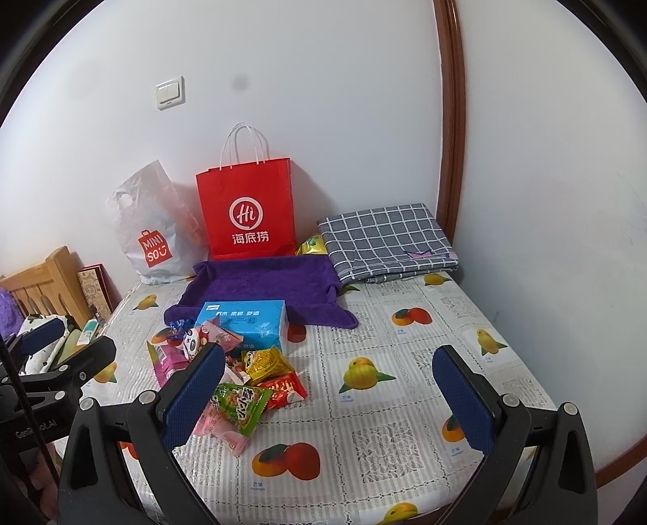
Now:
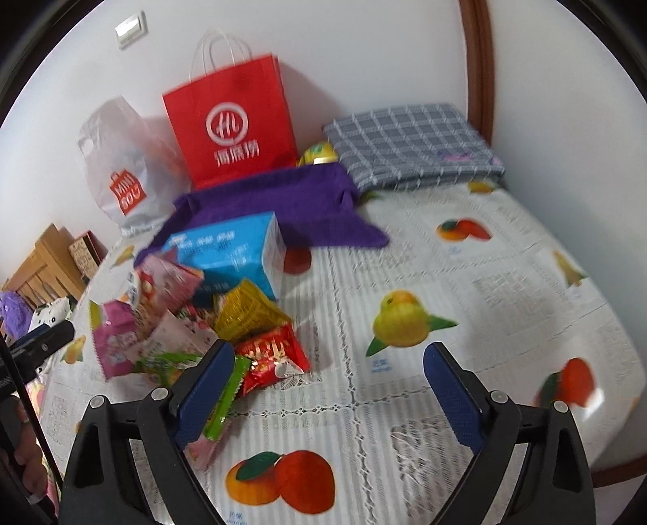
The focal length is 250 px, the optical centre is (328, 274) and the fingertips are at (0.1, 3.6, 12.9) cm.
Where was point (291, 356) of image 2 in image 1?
[296, 390]
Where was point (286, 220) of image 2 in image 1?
[289, 304]
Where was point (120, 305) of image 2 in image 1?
[173, 348]
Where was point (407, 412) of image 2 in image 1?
[361, 423]
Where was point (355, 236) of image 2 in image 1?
[335, 320]
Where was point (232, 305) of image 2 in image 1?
[263, 359]
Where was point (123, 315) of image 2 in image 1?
[178, 356]
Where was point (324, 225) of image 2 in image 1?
[315, 310]
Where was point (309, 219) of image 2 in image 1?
[305, 306]
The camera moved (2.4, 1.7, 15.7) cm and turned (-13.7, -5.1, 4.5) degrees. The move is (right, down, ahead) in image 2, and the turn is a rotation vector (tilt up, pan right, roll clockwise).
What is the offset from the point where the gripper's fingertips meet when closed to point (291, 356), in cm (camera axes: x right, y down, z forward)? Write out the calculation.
In image 1: (296, 390)
Lens distortion: small
With the camera's turn undone = (296, 390) rotated by (13.7, 5.1, -4.5) degrees = (326, 324)
Parallax in x = 326 - 291 = 35 px
Pixels from centre = 326 - 328 = -2 px
Depth = (focal length * move right - pixels from centre * move ahead) / parallax = (250 * 2.4 - (-2) * 15.7) / 35 = (600 - (-31.4)) / 35 = 631.4 / 35 = 18.0 cm
Right of the camera ~ -2.8 cm
Down from the camera ~ 6.2 cm
Offset = (right, down, depth) - fingertips = (-2.8, 6.2, 18.0) - (0.1, 3.6, 12.9) = (-2.9, 2.6, 5.1) cm
Between the fingers? no
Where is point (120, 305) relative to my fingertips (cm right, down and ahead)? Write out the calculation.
In image 1: (173, 348)
Lens distortion: too large to triangulate
Depth by eye ~ 19.6 cm
Right of the camera ~ -22.2 cm
Down from the camera ~ 3.3 cm
Offset = (right, down, depth) - fingertips = (-22.2, 3.3, 19.6) - (0.1, 3.6, 12.9) = (-22.3, -0.3, 6.7) cm
Between the fingers? no
